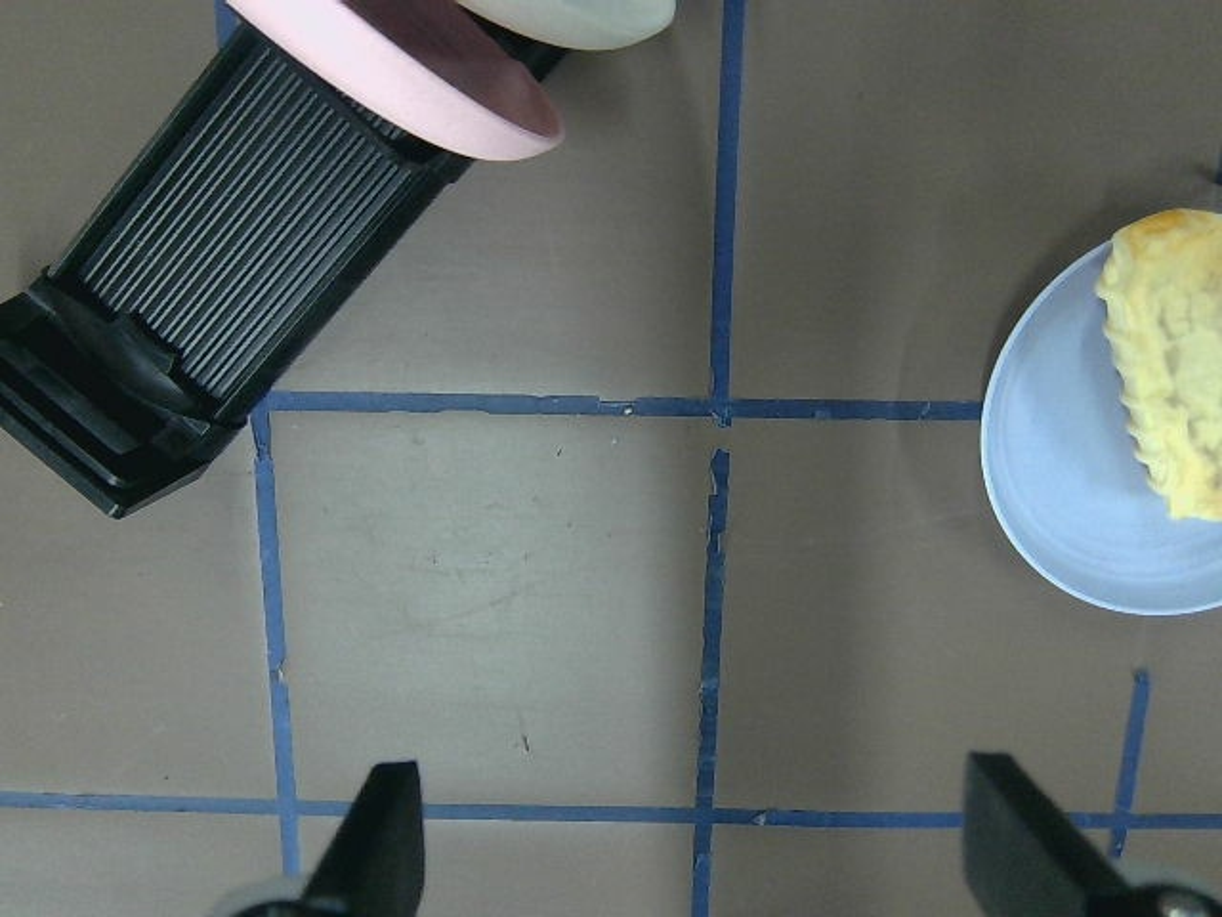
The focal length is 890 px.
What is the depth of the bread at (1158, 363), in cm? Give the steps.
Actual size ≈ 13.3 cm
Edge pixels: (1158, 214), (1158, 491)
Size in the image = 491 − 214 = 277 px
Distance from the camera = focal length × actual size / size in the image = 890 × 13.3 / 277 = 42.7 cm
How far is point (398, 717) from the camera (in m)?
0.499
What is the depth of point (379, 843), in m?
0.121
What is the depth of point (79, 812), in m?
0.515
